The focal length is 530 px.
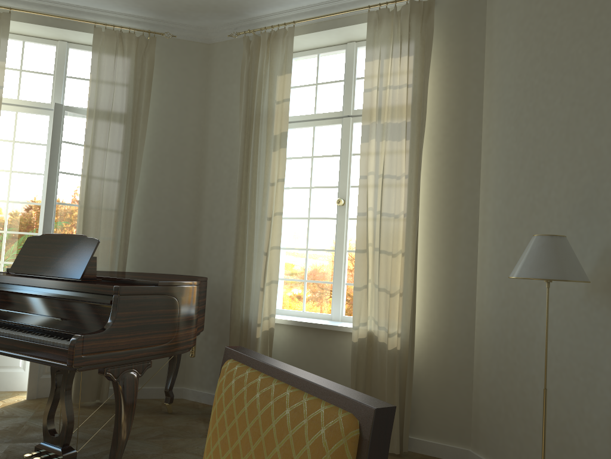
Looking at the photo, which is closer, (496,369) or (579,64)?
(579,64)

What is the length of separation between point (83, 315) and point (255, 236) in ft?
6.24

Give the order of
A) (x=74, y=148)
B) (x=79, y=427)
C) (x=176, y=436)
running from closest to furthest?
1. (x=79, y=427)
2. (x=176, y=436)
3. (x=74, y=148)

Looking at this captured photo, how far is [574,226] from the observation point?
2.97 meters

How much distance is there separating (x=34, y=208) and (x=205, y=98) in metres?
1.96

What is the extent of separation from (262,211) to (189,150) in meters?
1.19

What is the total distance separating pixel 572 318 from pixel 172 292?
230cm

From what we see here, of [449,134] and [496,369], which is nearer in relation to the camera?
[496,369]

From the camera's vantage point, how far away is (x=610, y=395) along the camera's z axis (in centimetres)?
265

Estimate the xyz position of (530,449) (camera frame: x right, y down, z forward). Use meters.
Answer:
(1.35, 1.32, 3.17)

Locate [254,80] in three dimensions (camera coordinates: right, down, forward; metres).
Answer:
(-0.46, -1.35, 4.80)

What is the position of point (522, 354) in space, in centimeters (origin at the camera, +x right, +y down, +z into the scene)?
(135, 78, 331)

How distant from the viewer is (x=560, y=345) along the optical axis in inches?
118

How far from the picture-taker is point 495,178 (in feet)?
12.2

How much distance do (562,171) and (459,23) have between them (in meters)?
1.62

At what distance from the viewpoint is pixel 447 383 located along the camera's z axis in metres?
3.87

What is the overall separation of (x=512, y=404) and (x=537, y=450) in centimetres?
31

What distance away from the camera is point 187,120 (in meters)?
5.22

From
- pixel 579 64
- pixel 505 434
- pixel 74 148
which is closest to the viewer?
pixel 579 64

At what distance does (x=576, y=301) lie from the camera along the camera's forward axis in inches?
115

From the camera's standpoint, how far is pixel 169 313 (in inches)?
125

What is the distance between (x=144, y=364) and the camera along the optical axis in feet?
10.00

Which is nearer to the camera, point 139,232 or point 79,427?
point 79,427
